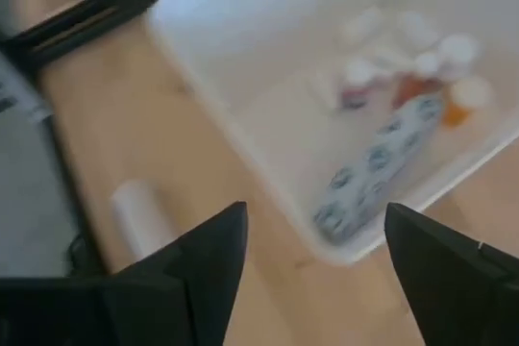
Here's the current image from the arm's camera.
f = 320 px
How far is the white cap at (472, 89) from the fingertips, broken down into sideways, up-down and forward-back, in cm? A rough figure will do. Positive means right and down and forward.
23, -1, 33
How far left or right of the fingertips is the white tube at (147, 230), in cm? A rough figure will do. Count right as positive.
-19
Please tell me how far I should go up or down in the gripper frame to center on the white tube at (147, 230). Give it in cm. A rough figure will do. Count down as positive.
16
how far till the fingertips are even with the white tube at (147, 230)
Give it in cm. A rough figure will do.
26
